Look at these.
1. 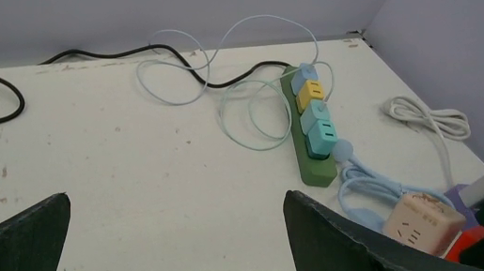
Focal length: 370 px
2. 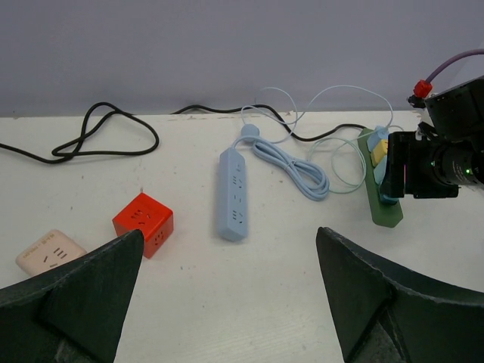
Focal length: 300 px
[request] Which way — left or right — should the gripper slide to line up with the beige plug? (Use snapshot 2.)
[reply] left
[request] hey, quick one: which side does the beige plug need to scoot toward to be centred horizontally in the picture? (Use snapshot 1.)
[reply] left
